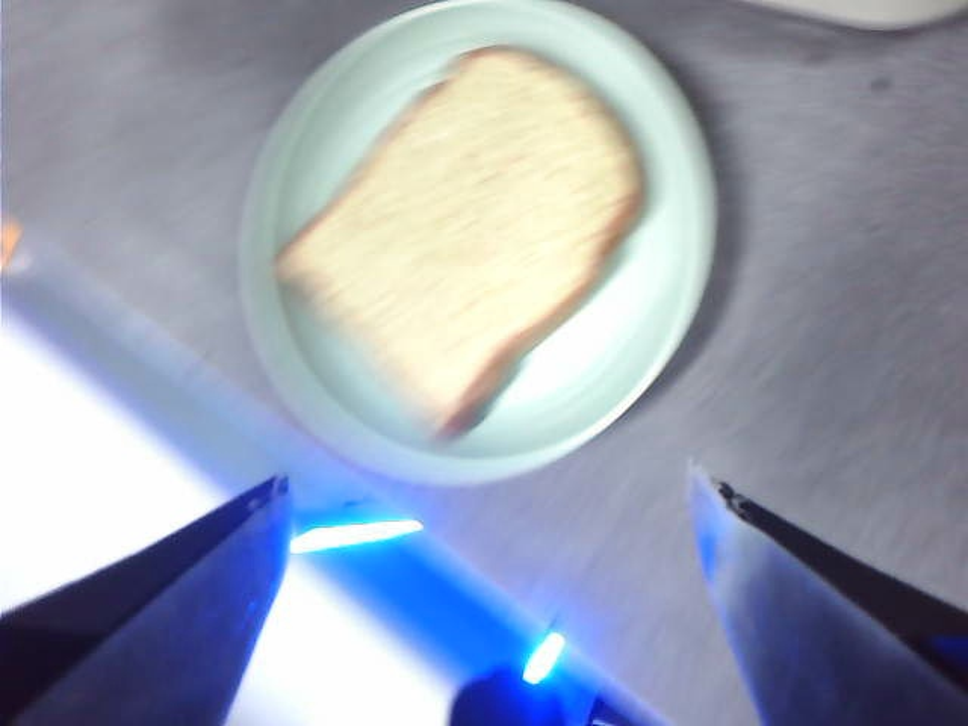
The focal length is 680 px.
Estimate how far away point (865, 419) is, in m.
0.246
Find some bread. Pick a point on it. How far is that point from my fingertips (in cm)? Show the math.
Where the fingertips would meet: at (495, 492), depth ≈ 13.4 cm
Bread: at (478, 223), depth ≈ 28.2 cm
Ahead = object depth - fingertip depth = 28.2 - 13.4 = 14.8 cm
Right of the fingertips ≈ -0.7 cm
Down from the fingertips ≈ -8.3 cm
Straight-line distance = sqrt(ahead^2 + right^2 + down^2) = sqrt(14.8^2 + (-0.7)^2 + (-8.3)^2) = 17.0 cm
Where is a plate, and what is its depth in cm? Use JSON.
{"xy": [596, 363], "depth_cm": 28.0}
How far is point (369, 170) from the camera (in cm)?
29.9
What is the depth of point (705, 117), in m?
0.269
